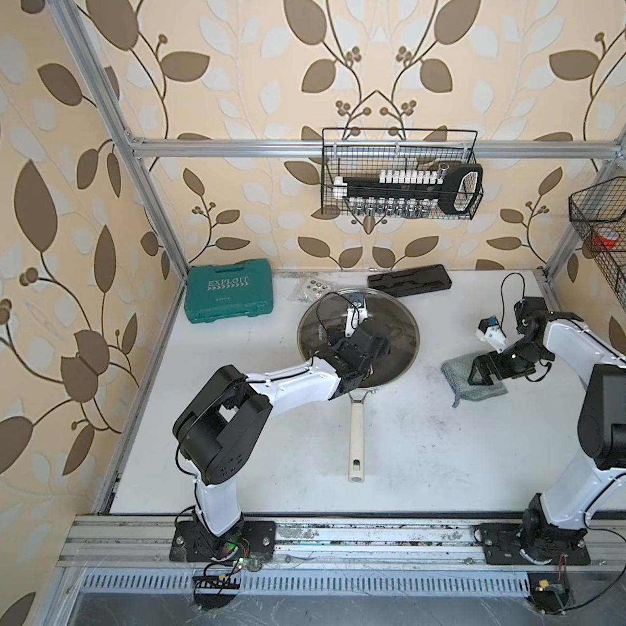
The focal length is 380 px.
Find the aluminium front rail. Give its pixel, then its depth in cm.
(95, 542), 76.5 cm
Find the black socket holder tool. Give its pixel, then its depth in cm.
(453, 189), 85.1 cm
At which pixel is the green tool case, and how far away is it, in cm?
(244, 286), 112.5 cm
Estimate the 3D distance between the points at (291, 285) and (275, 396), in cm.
70.5
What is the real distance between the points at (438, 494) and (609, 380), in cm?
46.8
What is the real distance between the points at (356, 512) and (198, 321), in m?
0.650
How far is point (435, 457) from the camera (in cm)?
86.5
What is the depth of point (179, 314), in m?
1.122
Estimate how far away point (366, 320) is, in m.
0.717
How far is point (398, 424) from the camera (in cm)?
91.1
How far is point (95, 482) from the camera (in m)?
0.846
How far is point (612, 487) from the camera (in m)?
0.543
